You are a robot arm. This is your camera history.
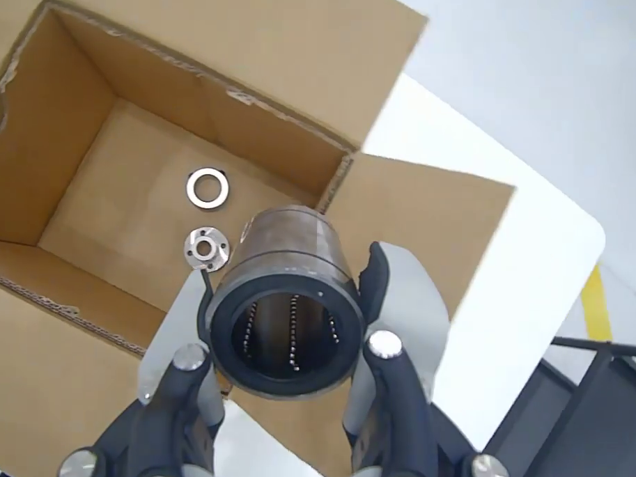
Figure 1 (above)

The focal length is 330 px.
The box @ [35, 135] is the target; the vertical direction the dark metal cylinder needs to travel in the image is up.
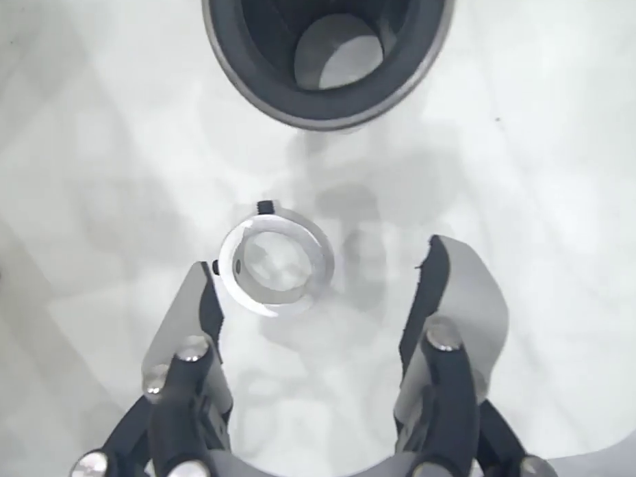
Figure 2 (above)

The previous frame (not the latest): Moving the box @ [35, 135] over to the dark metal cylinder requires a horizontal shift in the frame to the right.
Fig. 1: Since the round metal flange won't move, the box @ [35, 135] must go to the right in the image to meet it.
